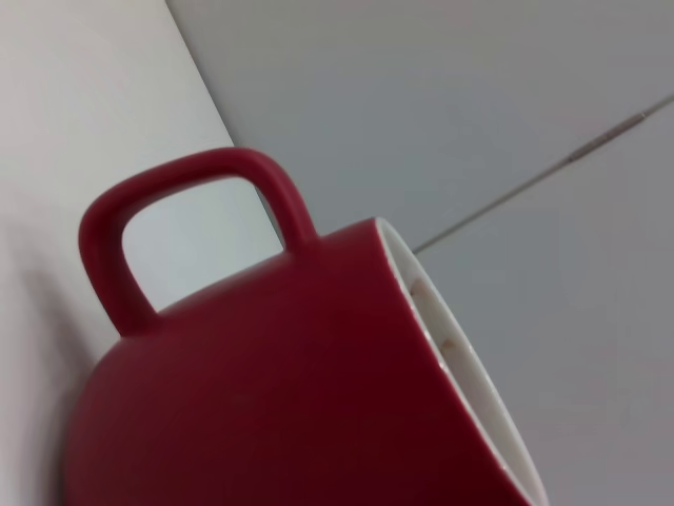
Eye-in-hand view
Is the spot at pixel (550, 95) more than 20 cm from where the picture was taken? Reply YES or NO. YES
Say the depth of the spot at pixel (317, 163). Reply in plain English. Looks like 42.1 cm.
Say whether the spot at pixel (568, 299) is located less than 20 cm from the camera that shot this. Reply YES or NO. NO
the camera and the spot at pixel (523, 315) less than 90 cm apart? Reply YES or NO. YES
